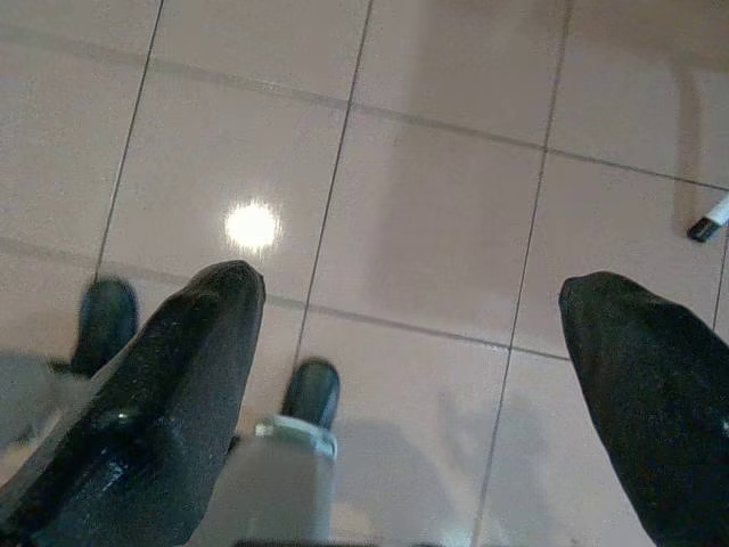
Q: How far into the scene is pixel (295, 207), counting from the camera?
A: The camera is 67.4 cm from pixel (295, 207).
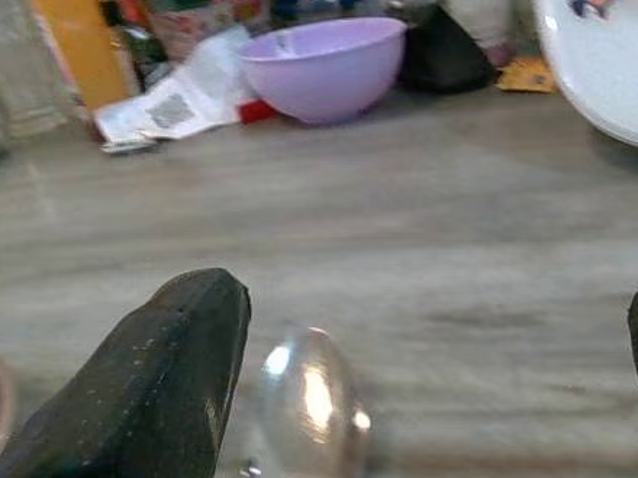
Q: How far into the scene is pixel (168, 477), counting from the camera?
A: The camera is 7.0 cm from pixel (168, 477).
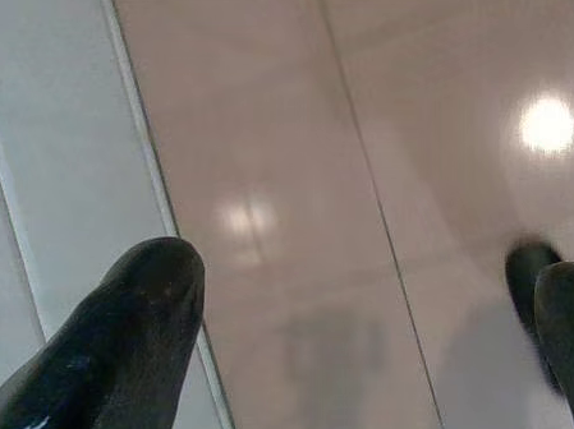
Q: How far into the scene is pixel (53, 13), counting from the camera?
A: The camera is 66.7 cm from pixel (53, 13).
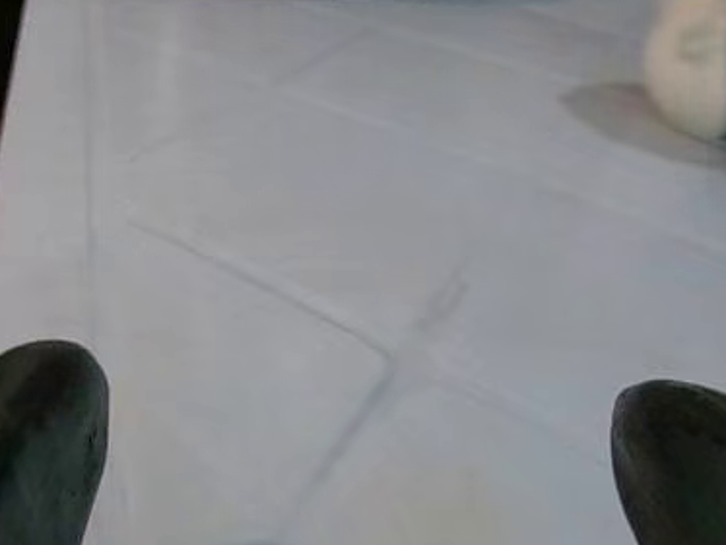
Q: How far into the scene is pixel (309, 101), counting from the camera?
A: The camera is 31.5 cm from pixel (309, 101).
